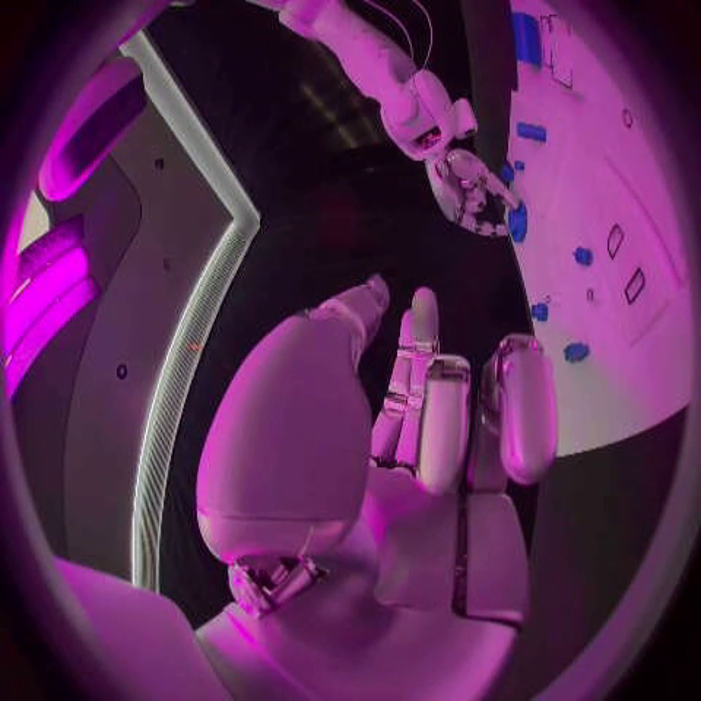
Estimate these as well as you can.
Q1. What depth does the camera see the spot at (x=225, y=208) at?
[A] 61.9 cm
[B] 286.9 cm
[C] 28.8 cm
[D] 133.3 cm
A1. D

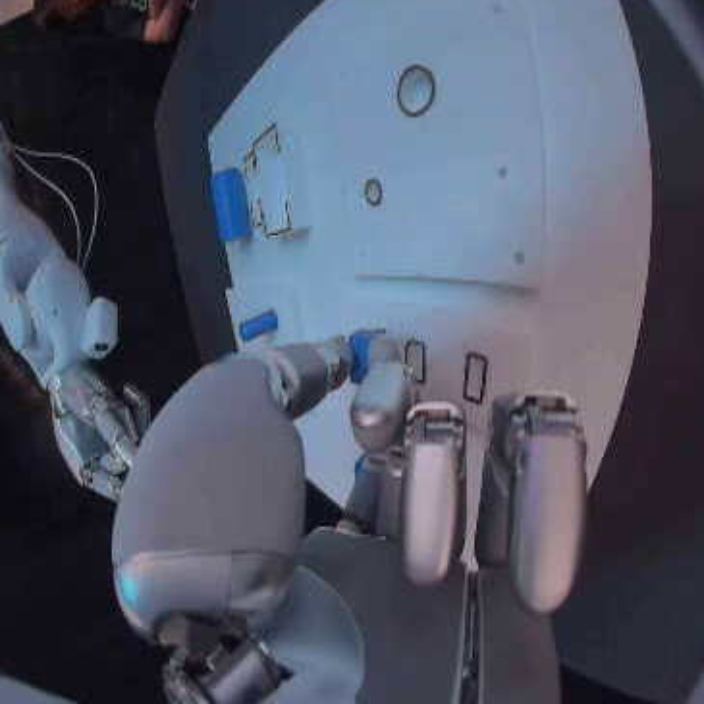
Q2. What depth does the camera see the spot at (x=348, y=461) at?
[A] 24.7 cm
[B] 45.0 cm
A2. A

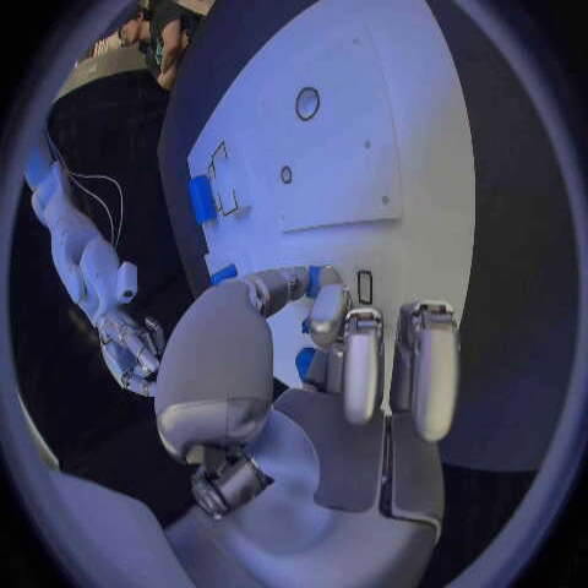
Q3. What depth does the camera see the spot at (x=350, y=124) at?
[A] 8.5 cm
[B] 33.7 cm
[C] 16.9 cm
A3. A

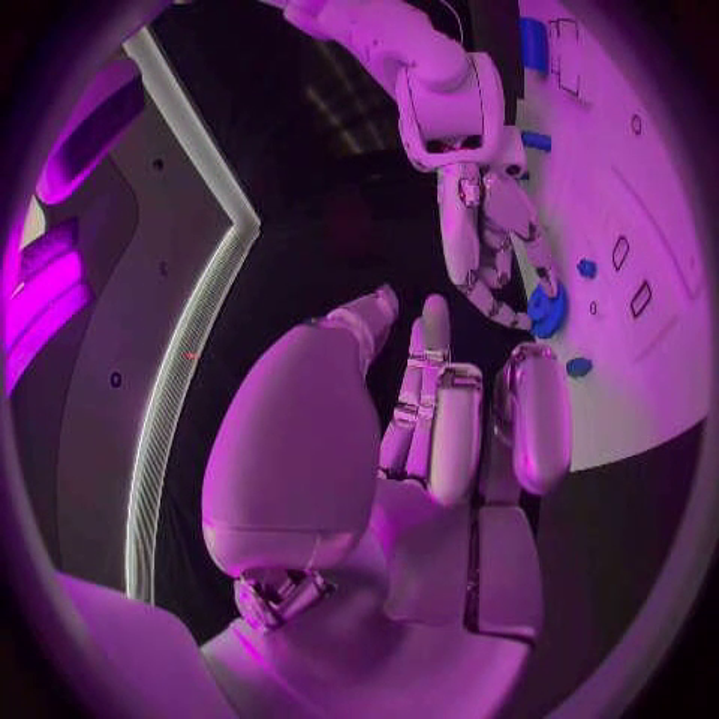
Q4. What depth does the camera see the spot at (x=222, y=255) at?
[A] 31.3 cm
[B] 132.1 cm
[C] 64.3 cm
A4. B

